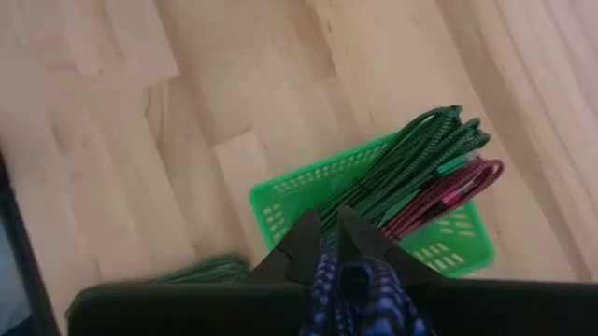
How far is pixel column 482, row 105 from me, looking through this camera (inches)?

approximately 10.9 inches

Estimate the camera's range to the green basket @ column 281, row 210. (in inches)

approximately 10.7 inches

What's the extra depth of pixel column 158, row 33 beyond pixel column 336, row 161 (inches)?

approximately 2.5 inches

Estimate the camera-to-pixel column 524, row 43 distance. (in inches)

approximately 10.9 inches

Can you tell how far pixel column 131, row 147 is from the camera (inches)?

approximately 11.5 inches

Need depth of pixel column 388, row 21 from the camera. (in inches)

approximately 11.2 inches

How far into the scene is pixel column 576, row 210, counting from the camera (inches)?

approximately 10.5 inches

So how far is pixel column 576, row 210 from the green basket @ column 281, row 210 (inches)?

approximately 10.3 inches

